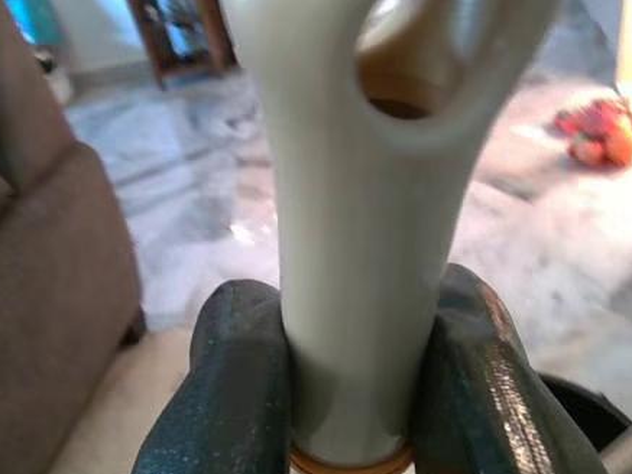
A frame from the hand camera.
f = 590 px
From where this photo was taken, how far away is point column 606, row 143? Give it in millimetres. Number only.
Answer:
1393
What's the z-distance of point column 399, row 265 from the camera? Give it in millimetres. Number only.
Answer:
68
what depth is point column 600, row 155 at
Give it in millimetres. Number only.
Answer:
1405
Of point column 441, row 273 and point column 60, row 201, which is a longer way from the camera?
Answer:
point column 60, row 201
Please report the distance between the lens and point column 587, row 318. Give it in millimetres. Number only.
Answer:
1052
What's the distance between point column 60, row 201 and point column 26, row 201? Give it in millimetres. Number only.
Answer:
61
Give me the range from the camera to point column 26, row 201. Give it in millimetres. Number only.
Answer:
905
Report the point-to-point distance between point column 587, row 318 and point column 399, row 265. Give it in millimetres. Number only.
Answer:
1102
